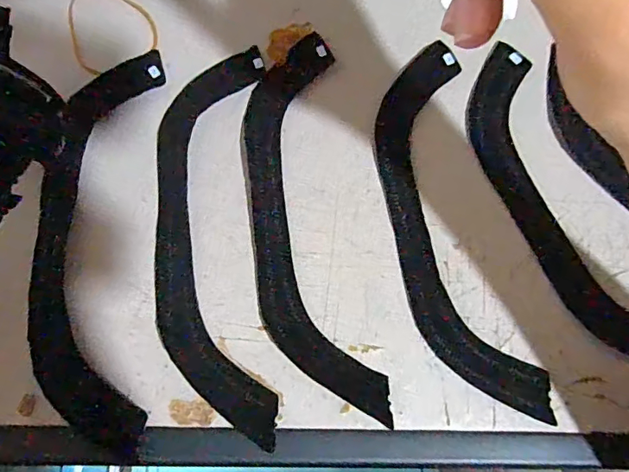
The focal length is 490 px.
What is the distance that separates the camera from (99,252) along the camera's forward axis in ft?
0.858

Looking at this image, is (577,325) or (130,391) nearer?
(130,391)

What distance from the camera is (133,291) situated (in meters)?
0.261

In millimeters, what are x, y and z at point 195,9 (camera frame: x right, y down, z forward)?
(-75, -144, 305)

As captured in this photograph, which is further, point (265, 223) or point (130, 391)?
point (265, 223)

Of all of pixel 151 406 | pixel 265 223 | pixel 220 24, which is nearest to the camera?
pixel 151 406

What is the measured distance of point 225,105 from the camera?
28.8 cm

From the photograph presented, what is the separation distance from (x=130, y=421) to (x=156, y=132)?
16.0 cm

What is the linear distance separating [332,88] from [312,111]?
20mm

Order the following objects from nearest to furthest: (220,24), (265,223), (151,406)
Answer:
1. (151,406)
2. (265,223)
3. (220,24)

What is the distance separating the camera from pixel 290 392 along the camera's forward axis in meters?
0.257

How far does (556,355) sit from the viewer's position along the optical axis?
279 millimetres

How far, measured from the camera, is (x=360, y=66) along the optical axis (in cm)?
30.4

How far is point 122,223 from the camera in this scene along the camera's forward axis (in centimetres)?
26.7

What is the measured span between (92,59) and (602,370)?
0.346 metres

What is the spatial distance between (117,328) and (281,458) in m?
0.109

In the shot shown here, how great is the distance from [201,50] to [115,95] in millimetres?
60

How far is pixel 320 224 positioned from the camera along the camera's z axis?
282 millimetres

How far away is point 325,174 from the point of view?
0.949ft

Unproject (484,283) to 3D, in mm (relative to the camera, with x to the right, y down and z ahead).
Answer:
(97, 27, 284)

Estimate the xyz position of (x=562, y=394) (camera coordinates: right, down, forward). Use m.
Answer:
(0.136, 0.087, 0.274)

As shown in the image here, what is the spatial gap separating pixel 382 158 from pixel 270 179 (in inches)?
2.72

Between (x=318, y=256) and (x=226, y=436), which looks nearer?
(x=226, y=436)
